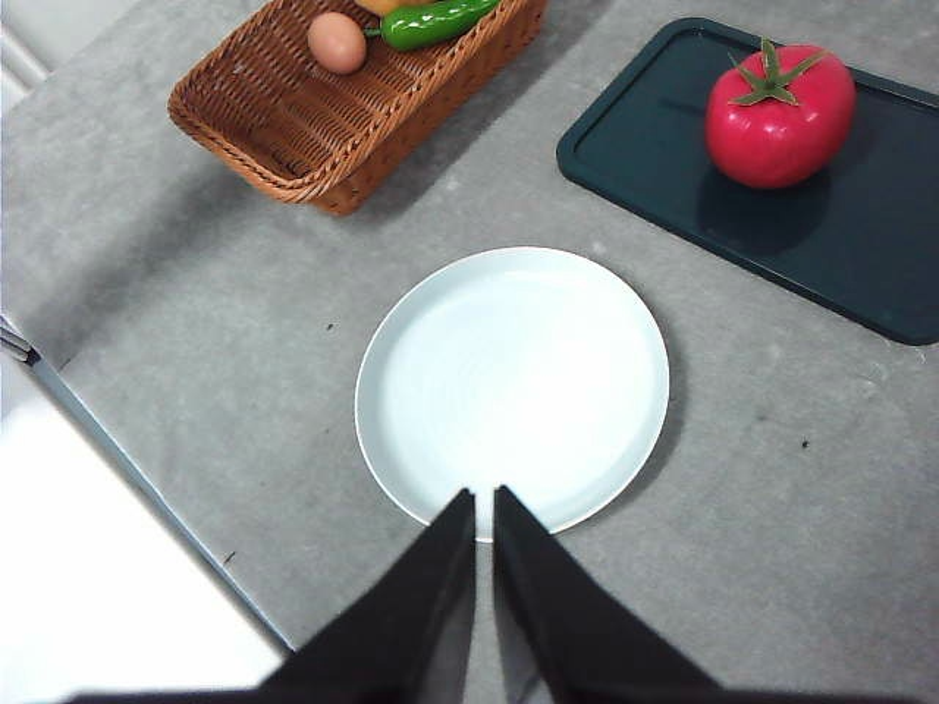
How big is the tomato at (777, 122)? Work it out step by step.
True size ≈ 7.9 cm
Edges: (764, 187), (793, 46)
Size in pixels = √((793 − 764)² + (187 − 46)²) = 144 px
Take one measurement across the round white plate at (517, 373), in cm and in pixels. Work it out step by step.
True size ≈ 18.4 cm
Edges: (356, 413), (669, 371)
Size in pixels = √((669 − 356)² + (413 − 371)²) = 316 px
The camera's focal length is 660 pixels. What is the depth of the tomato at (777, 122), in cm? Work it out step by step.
Depth = focal length × true size / size in pixels = 660 × 7.9 / 144 = 36.2 cm
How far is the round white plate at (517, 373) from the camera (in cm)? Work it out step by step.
Depth = focal length × true size / size in pixels = 660 × 18.4 / 316 = 38.4 cm
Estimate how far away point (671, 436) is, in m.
0.364
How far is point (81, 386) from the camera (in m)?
0.487
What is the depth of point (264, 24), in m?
0.532
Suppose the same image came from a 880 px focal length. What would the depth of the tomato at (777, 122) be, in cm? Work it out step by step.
Depth = focal length × true size / size in pixels = 880 × 7.9 / 144 = 48.3 cm
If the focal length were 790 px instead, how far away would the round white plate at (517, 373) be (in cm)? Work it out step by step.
Depth = focal length × true size / size in pixels = 790 × 18.4 / 316 = 46.0 cm
